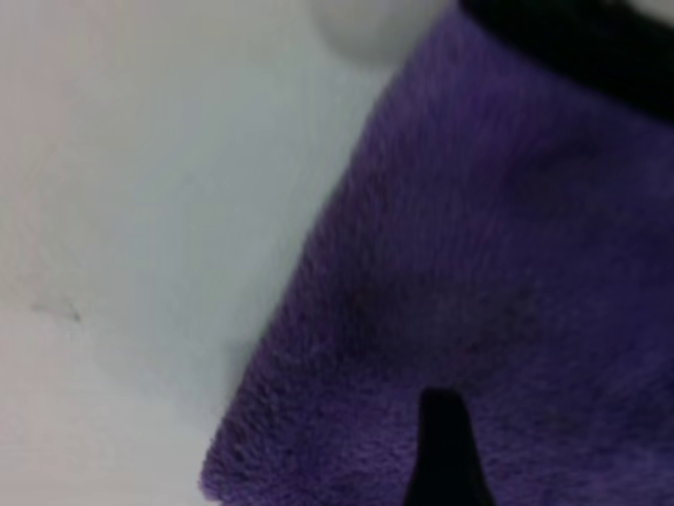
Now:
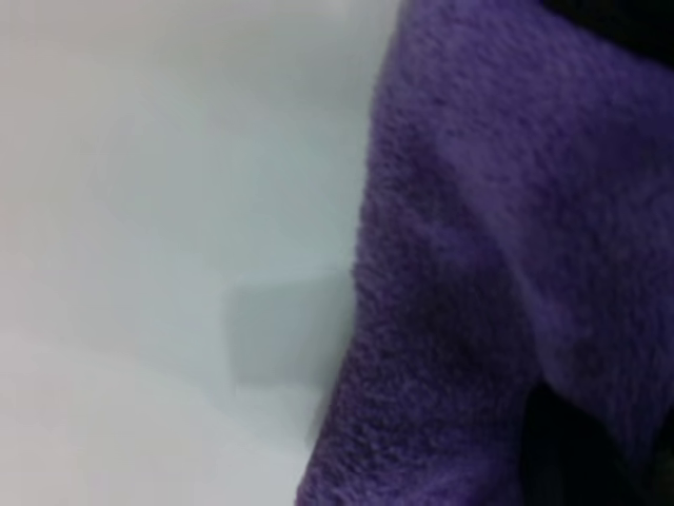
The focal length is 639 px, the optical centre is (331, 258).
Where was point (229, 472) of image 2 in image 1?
out of view
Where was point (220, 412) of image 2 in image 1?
out of view
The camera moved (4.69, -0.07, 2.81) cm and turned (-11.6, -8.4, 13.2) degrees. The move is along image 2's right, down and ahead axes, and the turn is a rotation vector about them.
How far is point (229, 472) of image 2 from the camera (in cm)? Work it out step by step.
Same point in image 1: out of view, so can't triangulate
Depth ≈ 14.9 cm
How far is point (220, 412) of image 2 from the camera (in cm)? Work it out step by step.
Same point in image 1: out of view, so can't triangulate
Depth ≈ 14.1 cm
